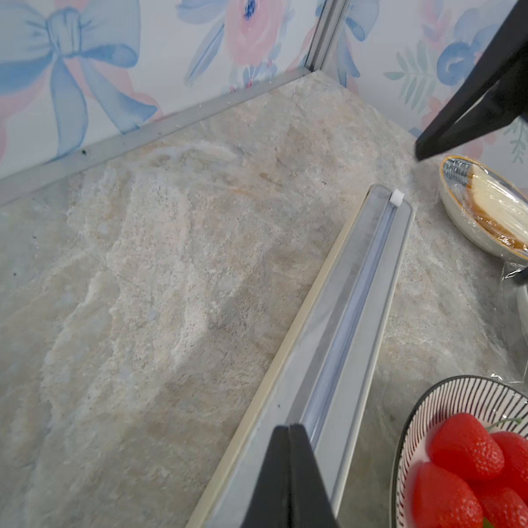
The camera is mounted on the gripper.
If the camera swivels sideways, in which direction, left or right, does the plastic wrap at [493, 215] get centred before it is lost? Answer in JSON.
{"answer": "right"}
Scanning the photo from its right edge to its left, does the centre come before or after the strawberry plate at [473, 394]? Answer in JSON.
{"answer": "after"}
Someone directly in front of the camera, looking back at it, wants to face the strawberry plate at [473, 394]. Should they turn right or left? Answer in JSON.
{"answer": "left"}
